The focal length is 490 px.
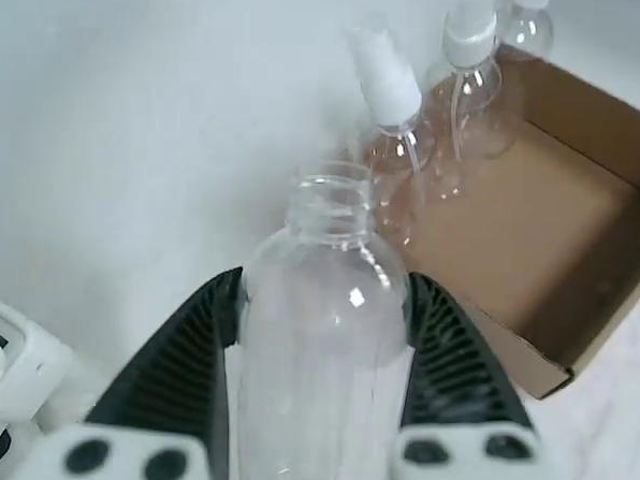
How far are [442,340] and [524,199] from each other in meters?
0.314

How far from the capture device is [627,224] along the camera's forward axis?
1.223 feet

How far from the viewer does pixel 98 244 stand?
1.246 feet

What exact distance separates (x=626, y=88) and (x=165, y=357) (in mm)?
477

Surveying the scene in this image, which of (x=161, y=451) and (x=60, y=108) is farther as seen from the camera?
(x=60, y=108)

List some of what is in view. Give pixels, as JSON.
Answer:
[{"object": "open bottle", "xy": [323, 396]}]

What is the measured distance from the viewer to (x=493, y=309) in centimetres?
34.6

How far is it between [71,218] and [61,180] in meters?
0.044

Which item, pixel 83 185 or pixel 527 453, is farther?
pixel 83 185

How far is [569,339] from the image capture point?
0.331m

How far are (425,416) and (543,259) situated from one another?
310 millimetres

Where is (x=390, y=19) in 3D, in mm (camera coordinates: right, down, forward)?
(71, -223, 492)

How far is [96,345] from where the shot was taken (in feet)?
1.112

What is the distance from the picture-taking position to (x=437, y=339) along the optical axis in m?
0.109

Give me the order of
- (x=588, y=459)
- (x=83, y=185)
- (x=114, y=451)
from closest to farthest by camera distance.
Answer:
(x=114, y=451) < (x=588, y=459) < (x=83, y=185)

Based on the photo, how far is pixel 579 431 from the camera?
30.5 centimetres

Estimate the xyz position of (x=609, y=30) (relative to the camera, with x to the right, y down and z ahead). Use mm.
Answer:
(274, -198, 462)

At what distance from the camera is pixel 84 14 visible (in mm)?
535
